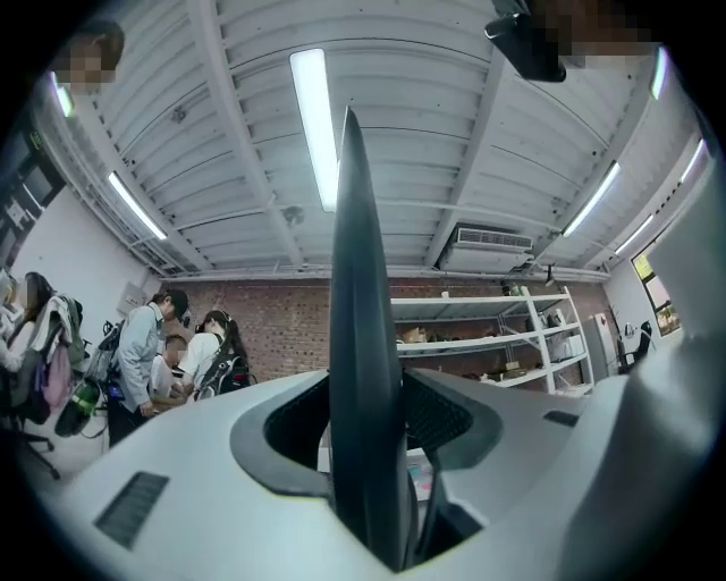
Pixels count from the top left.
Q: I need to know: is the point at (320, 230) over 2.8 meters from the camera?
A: no
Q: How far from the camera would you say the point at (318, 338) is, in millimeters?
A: 2044 millimeters
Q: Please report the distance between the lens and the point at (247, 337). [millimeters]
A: 2048 millimeters
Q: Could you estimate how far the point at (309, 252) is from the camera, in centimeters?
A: 250.9 centimeters
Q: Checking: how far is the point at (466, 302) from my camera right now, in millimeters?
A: 1569 millimeters
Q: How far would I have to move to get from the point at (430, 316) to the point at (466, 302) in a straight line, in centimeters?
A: 49.4 centimeters
